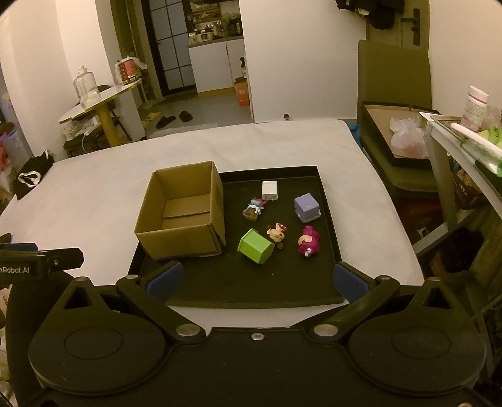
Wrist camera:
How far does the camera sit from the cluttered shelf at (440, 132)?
The cluttered shelf at (440, 132) sits about 30.5 centimetres away.
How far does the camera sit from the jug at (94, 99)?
The jug at (94, 99) sits about 81.4 centimetres away.
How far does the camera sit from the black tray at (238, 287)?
The black tray at (238, 287) sits about 39.0 centimetres away.
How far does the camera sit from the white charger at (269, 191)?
The white charger at (269, 191) sits about 53.0 centimetres away.
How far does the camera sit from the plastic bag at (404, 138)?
The plastic bag at (404, 138) sits about 60.2 centimetres away.
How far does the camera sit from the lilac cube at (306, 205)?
The lilac cube at (306, 205) sits about 45.9 centimetres away.
